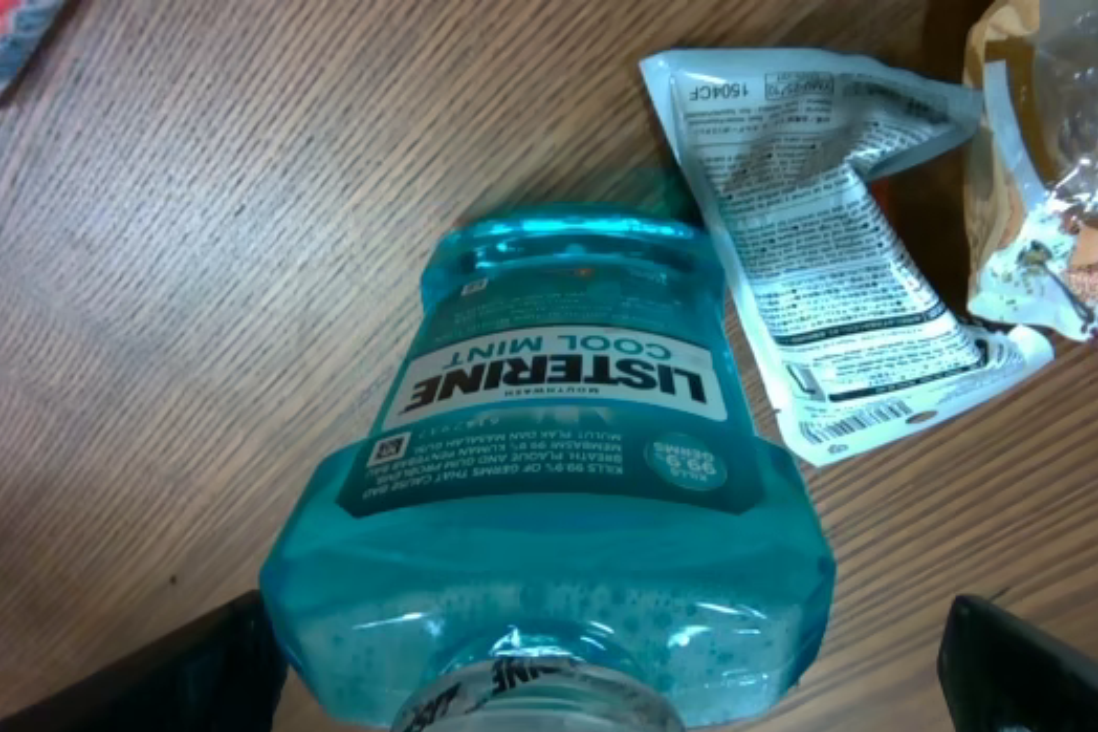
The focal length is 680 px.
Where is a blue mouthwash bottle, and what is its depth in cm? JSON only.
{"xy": [547, 573], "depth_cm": 7.6}
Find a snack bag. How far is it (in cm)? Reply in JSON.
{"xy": [795, 124], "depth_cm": 15.8}
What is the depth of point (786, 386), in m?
0.21
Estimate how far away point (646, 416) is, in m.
0.10
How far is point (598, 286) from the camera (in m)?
0.14
